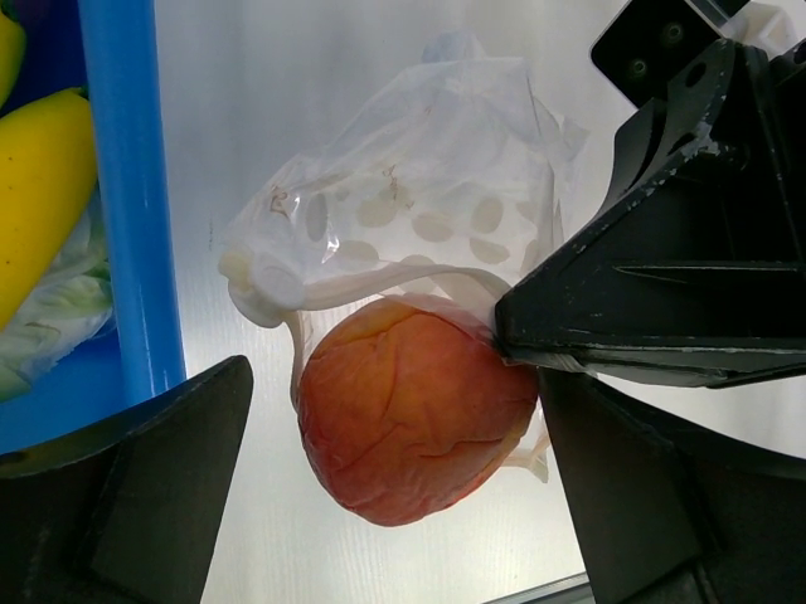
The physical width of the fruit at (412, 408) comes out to 5.8 centimetres.
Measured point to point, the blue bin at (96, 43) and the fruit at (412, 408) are 13.0 centimetres apart.
